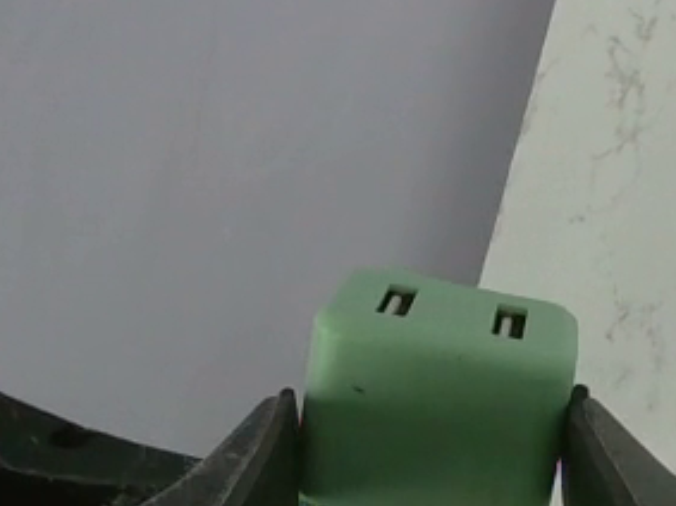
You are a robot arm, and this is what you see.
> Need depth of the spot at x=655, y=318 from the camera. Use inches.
It's roughly 18.8in from the lens.
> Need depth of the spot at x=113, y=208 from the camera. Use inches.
It's roughly 24.9in from the lens.
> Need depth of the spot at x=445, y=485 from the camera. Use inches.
It's roughly 5.4in from the lens.
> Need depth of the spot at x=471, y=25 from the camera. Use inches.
It's roughly 26.4in from the lens.
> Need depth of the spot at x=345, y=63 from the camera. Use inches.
It's roughly 25.7in from the lens.
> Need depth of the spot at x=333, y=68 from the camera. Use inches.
It's roughly 25.6in from the lens.
